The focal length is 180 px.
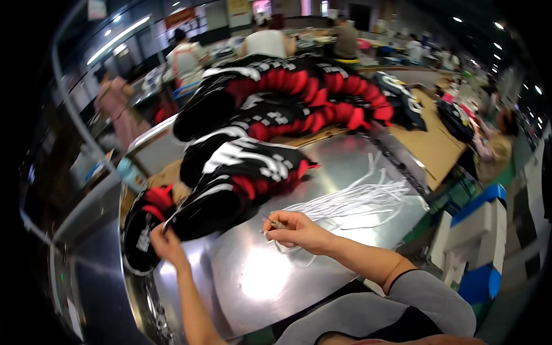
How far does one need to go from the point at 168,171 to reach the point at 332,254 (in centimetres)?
72.3

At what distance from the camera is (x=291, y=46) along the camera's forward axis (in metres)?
1.517

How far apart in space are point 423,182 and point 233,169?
659 mm

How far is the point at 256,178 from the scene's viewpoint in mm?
485

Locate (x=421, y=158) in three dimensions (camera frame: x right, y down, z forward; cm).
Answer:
(61.2, -9.4, 63.3)

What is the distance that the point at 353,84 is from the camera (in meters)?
0.626

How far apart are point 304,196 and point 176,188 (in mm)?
488

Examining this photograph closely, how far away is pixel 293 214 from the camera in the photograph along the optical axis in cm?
30.1

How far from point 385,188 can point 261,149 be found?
1.456 feet

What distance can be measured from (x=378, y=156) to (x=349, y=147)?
0.170 m

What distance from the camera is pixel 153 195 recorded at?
1.459ft

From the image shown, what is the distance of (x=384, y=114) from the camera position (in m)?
0.654

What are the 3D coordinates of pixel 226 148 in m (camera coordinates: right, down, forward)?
(-0.176, -0.089, 0.475)

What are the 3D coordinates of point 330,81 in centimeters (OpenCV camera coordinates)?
(16.5, -38.0, 59.7)

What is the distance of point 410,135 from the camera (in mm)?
713

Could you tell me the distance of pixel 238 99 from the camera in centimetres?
55.1

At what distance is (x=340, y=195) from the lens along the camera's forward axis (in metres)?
0.549

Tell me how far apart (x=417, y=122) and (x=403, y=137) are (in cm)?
13.3
